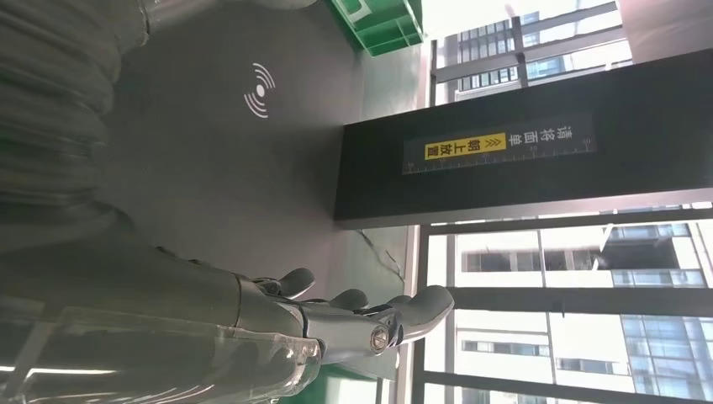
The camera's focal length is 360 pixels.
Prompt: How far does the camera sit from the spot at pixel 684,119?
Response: It's 0.263 metres away.

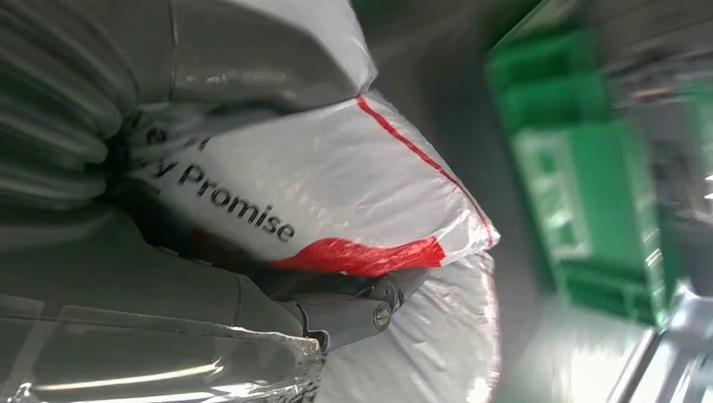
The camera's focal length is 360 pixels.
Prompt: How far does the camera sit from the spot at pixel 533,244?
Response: It's 0.278 metres away.

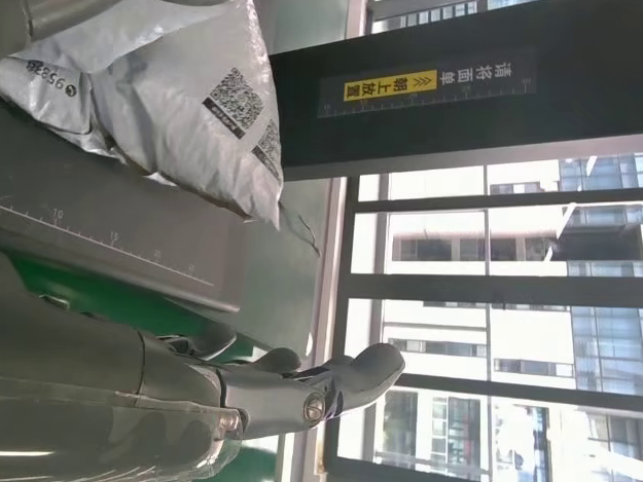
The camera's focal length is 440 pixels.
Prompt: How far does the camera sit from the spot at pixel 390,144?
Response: It's 0.347 metres away.

